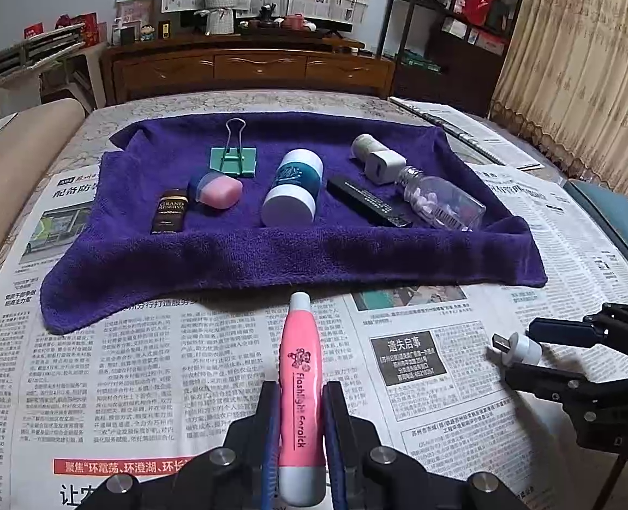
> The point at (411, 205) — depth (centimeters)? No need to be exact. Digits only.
29
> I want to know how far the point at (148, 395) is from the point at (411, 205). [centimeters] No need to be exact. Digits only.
26
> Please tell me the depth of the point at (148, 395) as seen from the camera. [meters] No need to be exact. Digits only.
0.14
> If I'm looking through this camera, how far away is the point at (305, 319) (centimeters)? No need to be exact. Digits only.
13
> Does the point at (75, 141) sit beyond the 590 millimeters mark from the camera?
nope
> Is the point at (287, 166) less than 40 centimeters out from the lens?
yep
